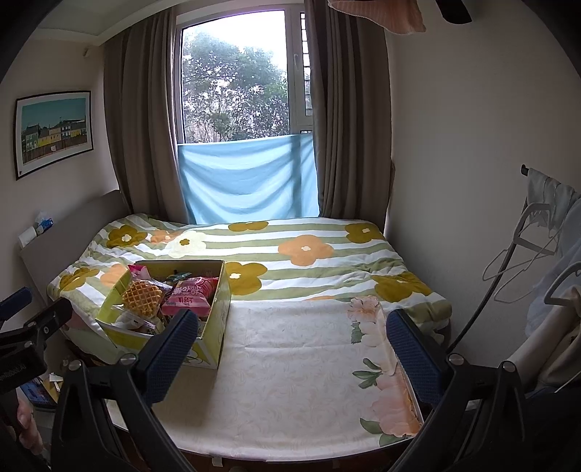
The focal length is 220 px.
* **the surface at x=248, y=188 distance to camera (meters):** 1.63
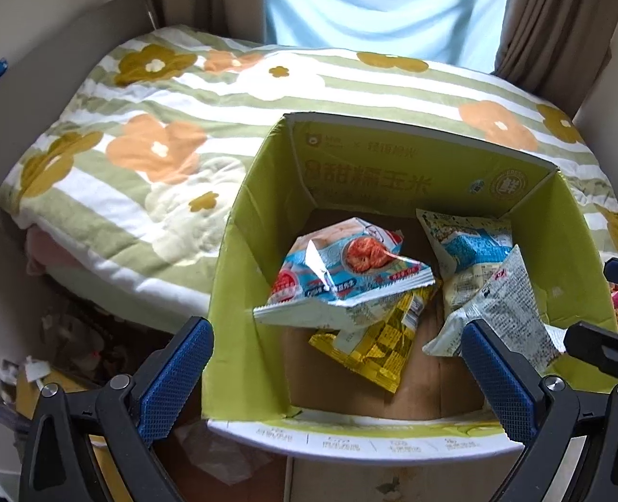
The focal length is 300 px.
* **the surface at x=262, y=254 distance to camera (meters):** 0.25
